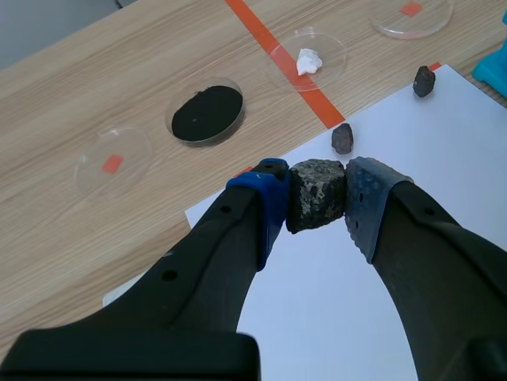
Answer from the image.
Prompt: In physical terms, which is narrower: the grey-brown speckled mineral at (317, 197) or the black powder dish at (211, 115)?
(A) the black powder dish (B) the grey-brown speckled mineral
Response: (B)

Prompt: Against the black powder dish at (211, 115), is the grey-brown speckled mineral farther from or nearer to the camera? Pick farther or closer.
(A) closer (B) farther
Response: (A)

Prompt: I need the black powder dish at (211, 115) at the grey-brown speckled mineral. Do I move it left or right in the picture?
(A) right (B) left
Response: (A)

Prompt: For the black powder dish at (211, 115) to reach the grey-brown speckled mineral, which vertical direction in the image does it need to move?
(A) up (B) down
Response: (B)

